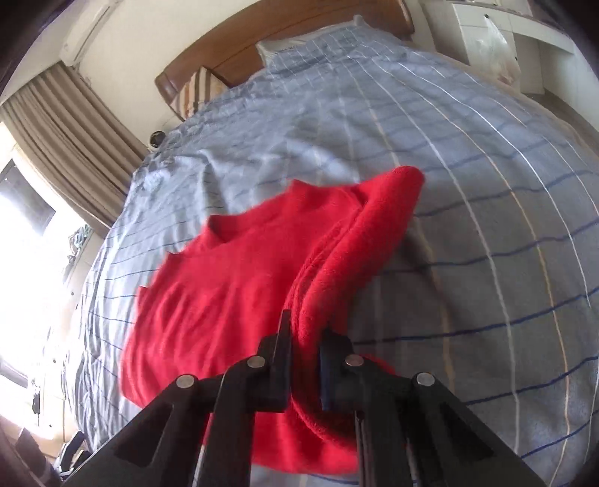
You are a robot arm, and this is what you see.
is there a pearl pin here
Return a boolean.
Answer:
False
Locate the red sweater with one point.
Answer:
[240, 285]
